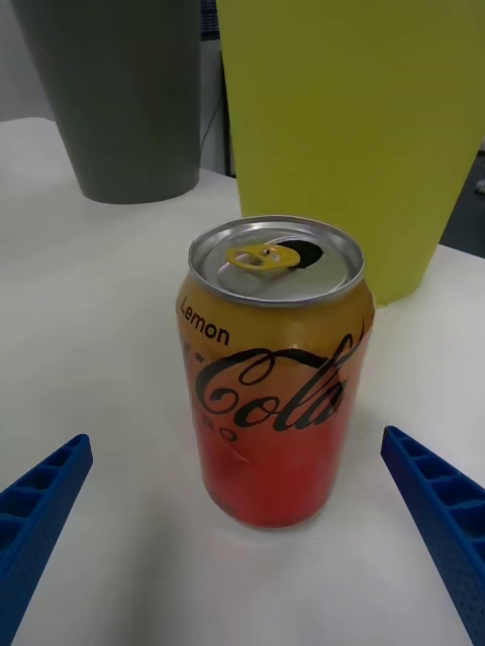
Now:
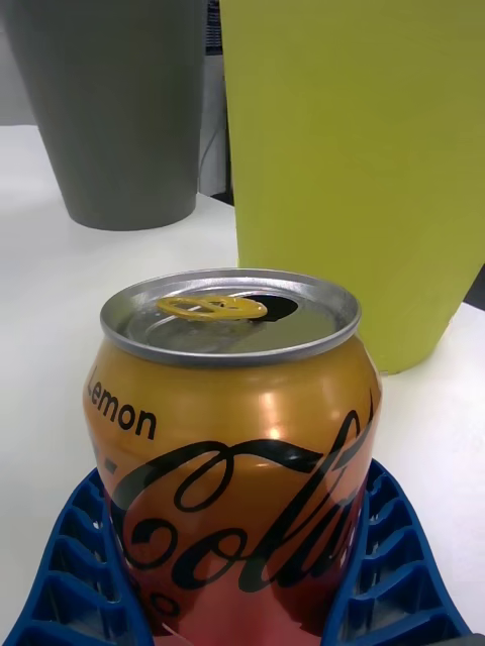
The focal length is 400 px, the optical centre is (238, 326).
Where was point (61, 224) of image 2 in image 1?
[77, 202]
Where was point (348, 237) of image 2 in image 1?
[329, 176]
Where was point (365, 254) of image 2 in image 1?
[345, 191]
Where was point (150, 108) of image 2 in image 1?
[153, 87]
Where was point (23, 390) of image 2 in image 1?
[61, 329]
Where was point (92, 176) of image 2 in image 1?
[104, 153]
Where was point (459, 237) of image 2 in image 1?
[423, 170]
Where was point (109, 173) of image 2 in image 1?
[119, 149]
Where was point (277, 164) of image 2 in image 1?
[266, 117]
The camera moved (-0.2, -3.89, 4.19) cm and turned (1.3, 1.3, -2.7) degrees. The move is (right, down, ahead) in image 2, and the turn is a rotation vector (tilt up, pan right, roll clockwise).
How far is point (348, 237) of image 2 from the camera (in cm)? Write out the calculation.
Same point in image 1: (329, 176)
Lens distortion: small
Corrected for the turn = (329, 176) rotated by (-1.3, -1.3, 2.7) degrees = (325, 191)
Shift in y = 191 - 237 = -46 px
Pixels from centre = 191 - 326 = -135 px
Depth = (focal length * move down - pixels from centre * move ahead) / shift = (400 * (-3.89) - (-135) * 4.19) / (-46) = (-1556 - (-565.65)) / (-46) = -990.35 / (-46) = 21.5 cm
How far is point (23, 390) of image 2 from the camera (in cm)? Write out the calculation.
Same point in image 1: (61, 329)
Lens distortion: small
Corrected for the turn = (61, 329) rotated by (-1.3, -1.3, 2.7) degrees = (50, 330)
Shift in y = 330 - 390 = -60 px
Pixels from centre = 330 - 326 = 4 px
Depth = (focal length * move down - pixels from centre * move ahead) / shift = (400 * (-3.89) - 4 * 4.19) / (-60) = (-1556 - 16.76) / (-60) = -1572.76 / (-60) = 26.2 cm
